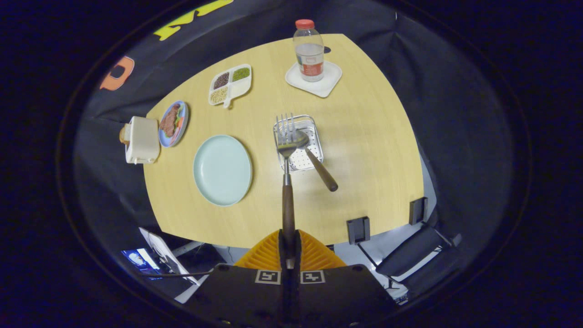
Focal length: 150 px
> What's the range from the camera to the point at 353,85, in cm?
31.3 cm
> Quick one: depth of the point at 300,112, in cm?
33.8 cm
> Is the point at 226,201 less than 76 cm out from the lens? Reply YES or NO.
YES
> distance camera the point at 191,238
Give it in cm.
40.3 cm
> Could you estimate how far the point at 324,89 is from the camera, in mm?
317 mm
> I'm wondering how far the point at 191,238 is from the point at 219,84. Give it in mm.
683 mm
